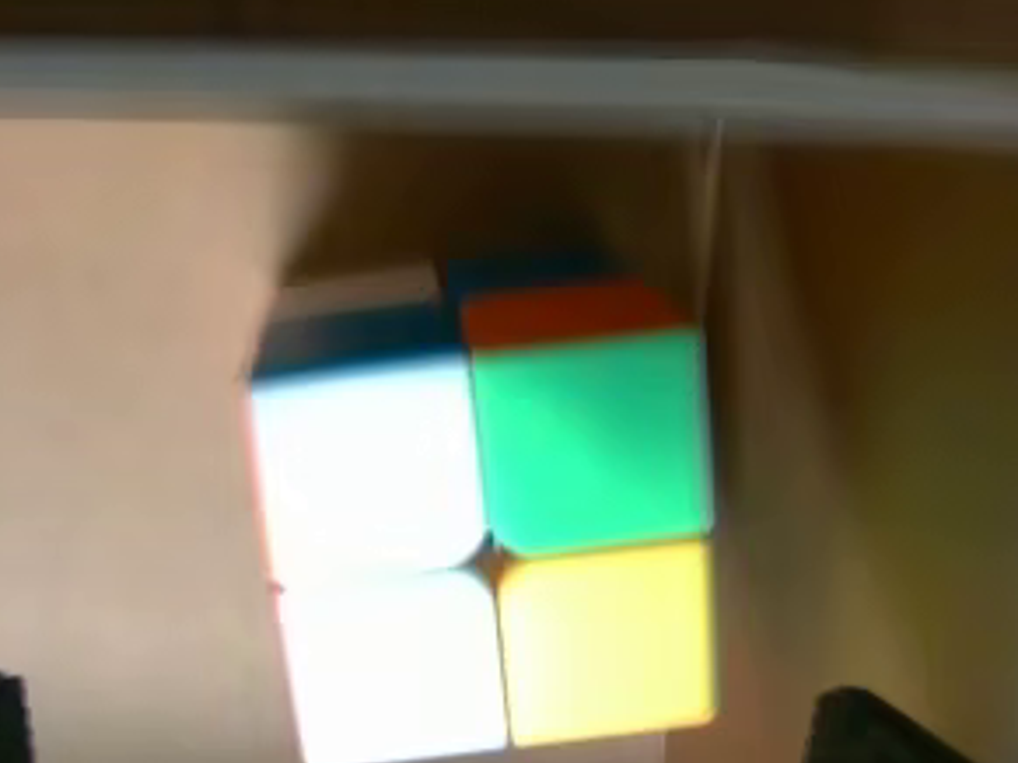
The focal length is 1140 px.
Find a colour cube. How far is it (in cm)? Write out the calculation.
Pixel: (477, 393)
Edge pixels: (264, 531), (709, 479)
Span in pixels = sqrt((709 - 264)**2 + (531 - 479)**2) = 448 px
Actual span ~ 5.1 cm
Depth = focal length * actual span / span in pixels = 1140 * 5.1 / 448 = 13.0 cm
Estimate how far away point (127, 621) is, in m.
0.190
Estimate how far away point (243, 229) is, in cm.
17.3
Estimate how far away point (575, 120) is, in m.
0.168
